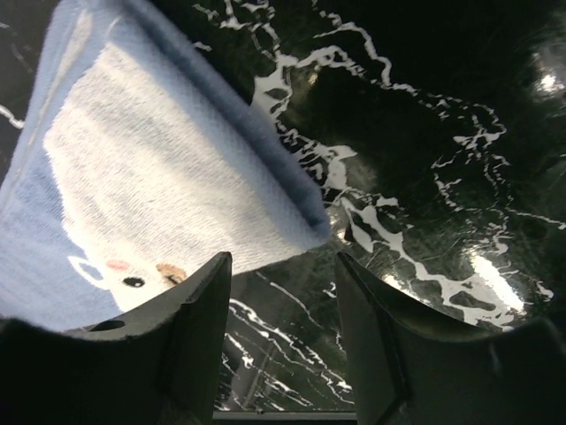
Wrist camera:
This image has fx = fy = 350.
[INFO] lateral move to align with the light blue terry towel located at (x=146, y=172): left 61 mm
[INFO] camera range to the light blue terry towel located at (x=146, y=172): 156 mm
